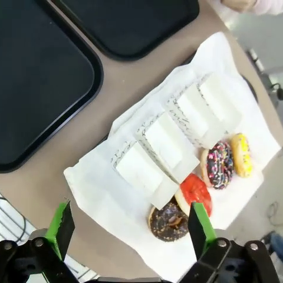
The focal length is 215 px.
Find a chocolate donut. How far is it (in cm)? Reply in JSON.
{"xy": [167, 221], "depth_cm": 31.6}
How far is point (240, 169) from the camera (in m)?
0.32
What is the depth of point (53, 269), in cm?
7.6
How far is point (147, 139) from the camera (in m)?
0.26
